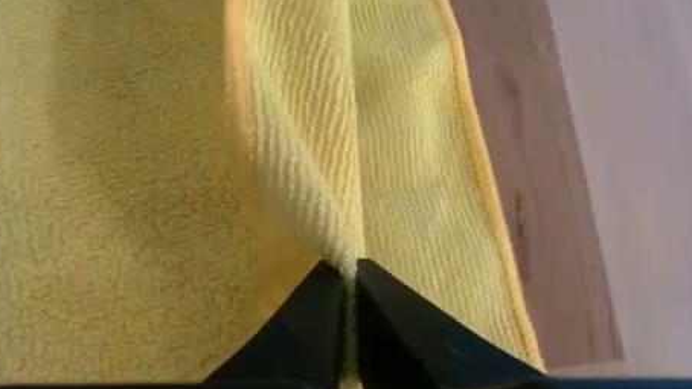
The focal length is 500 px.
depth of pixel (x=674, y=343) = 14.9 centimeters
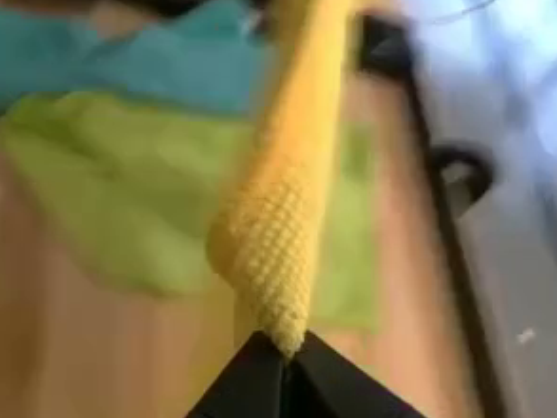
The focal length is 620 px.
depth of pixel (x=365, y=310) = 47.2 centimeters
